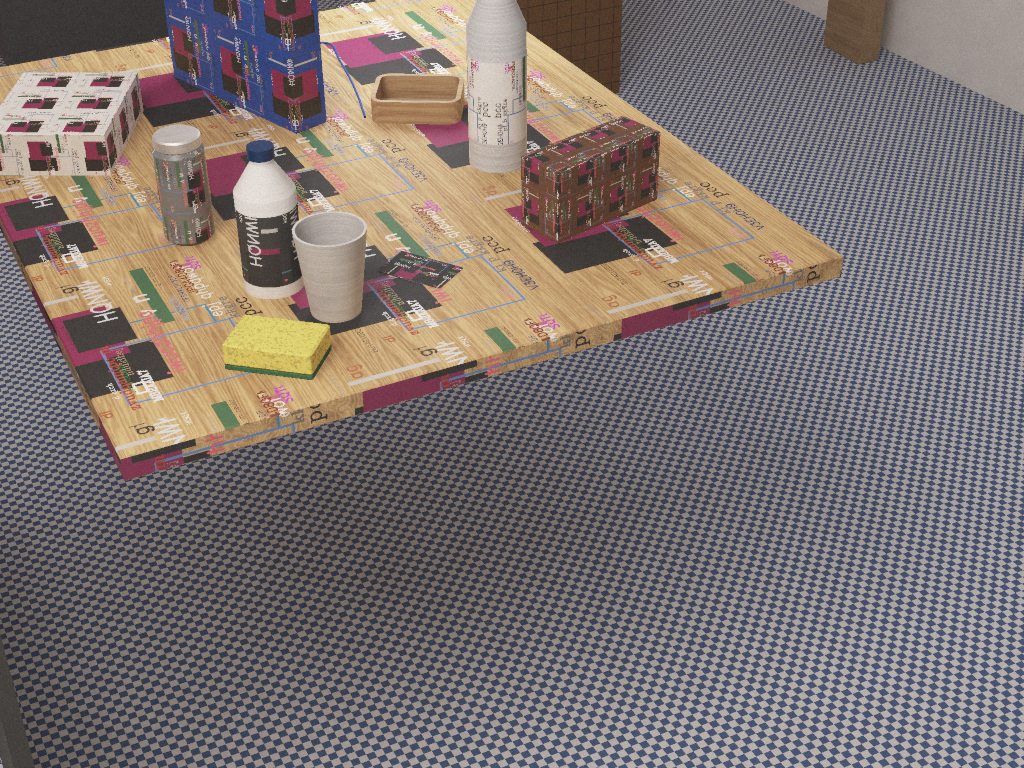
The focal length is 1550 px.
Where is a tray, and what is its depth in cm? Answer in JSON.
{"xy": [418, 99], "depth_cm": 220.0}
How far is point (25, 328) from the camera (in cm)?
325.0
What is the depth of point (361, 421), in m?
2.961
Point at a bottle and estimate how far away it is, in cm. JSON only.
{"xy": [267, 225], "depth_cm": 169.9}
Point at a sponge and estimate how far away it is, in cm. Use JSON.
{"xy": [277, 347], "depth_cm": 160.8}
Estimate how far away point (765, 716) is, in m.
2.320
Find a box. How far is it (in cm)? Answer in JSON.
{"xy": [589, 178], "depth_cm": 184.1}
